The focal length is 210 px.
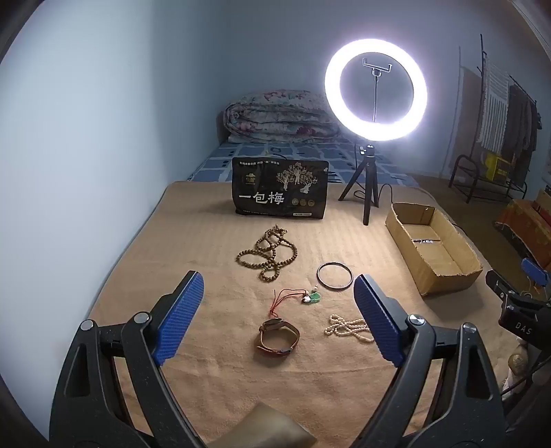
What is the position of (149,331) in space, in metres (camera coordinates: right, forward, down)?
(-0.049, 0.063, 0.044)

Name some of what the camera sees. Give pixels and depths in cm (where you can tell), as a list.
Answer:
- brown leather band [278,337]
- tripod [370,172]: 50.5 cm
- long brown bead necklace [267,253]
- red cord [311,297]
- dark bangle [334,274]
- folded quilt [279,117]: 113.6 cm

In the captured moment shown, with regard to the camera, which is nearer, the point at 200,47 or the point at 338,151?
the point at 200,47

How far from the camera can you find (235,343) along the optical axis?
0.268m

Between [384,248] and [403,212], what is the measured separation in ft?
0.456

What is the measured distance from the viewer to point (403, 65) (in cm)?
33.1

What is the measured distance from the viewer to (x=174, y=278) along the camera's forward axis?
0.362m

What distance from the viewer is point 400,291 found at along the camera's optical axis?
1.107 ft

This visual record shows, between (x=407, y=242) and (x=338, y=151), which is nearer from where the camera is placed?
(x=407, y=242)

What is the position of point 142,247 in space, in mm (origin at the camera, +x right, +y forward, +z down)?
(-314, 421, 69)

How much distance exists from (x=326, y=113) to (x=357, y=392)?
1238 millimetres

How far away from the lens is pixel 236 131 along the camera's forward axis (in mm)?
1160

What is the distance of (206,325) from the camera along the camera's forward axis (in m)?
0.289

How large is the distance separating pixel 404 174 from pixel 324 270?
78.4 centimetres

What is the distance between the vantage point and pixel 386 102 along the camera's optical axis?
1.324 ft

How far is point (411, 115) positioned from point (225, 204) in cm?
55.4

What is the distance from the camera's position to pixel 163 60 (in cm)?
46.2

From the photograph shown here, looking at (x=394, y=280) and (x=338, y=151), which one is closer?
(x=394, y=280)
